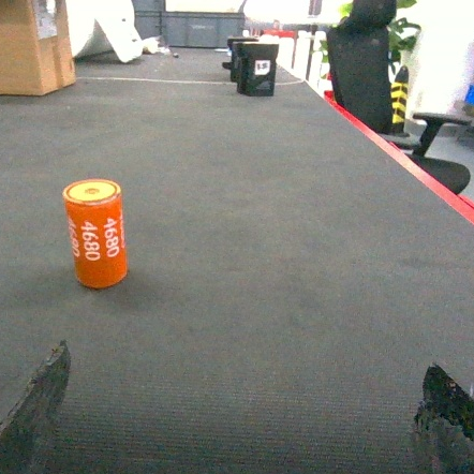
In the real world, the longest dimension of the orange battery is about 9.1 cm.
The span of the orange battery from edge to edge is 4.4 cm.
